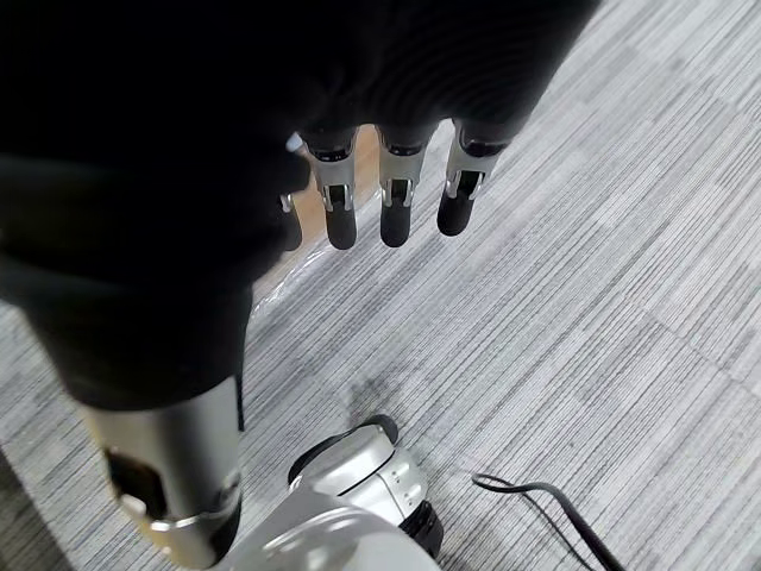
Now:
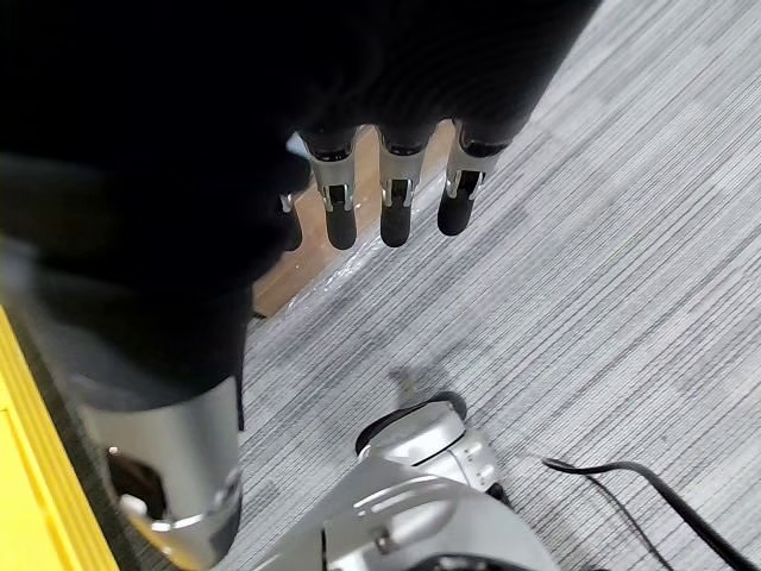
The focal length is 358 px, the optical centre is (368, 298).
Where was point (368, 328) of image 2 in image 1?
[298, 355]
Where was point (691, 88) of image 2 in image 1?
[575, 139]
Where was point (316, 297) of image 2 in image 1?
hidden
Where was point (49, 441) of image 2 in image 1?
out of view
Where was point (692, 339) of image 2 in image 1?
[588, 354]
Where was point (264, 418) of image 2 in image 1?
hidden
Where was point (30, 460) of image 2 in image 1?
out of view
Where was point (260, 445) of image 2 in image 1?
hidden
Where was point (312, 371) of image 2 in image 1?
hidden
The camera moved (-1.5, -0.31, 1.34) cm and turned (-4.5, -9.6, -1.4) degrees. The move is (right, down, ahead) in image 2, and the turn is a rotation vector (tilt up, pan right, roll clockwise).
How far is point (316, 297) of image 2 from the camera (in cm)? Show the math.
Match in image 1: hidden, so can't triangulate
Depth ~ 62.2 cm
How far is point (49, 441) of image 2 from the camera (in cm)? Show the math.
Match in image 1: out of view, so can't triangulate
Depth ~ 53.7 cm
